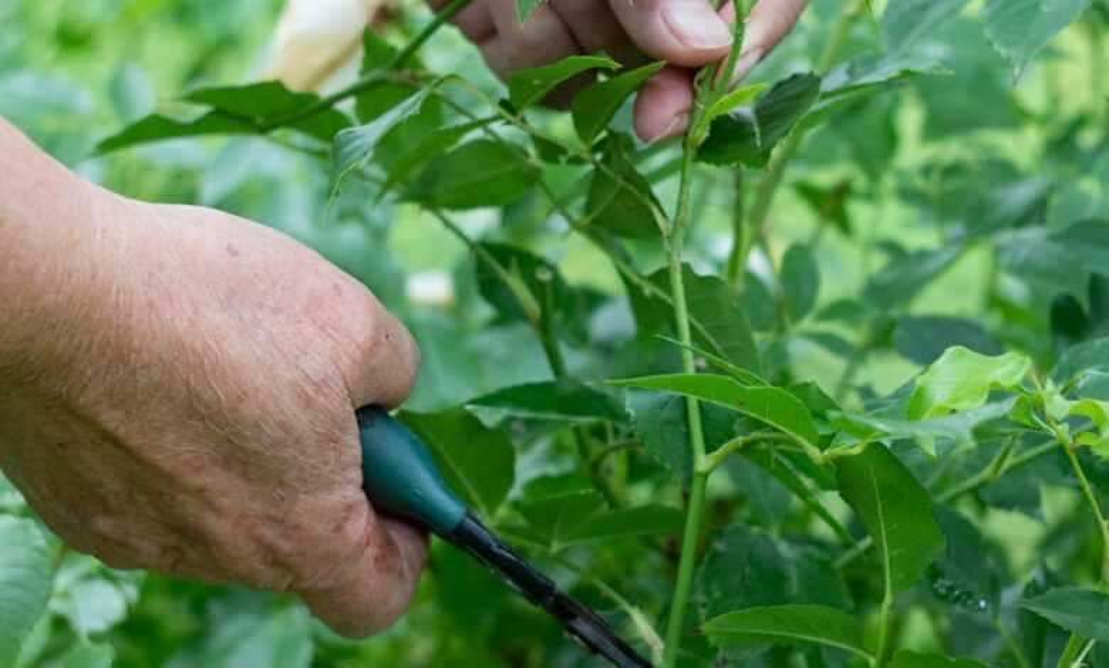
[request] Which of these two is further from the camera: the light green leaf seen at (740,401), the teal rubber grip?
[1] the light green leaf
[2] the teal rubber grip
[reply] 2
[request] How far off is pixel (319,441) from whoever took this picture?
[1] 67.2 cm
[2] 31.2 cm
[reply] 1
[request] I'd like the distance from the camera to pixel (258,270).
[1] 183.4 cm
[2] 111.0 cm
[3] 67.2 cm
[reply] 3
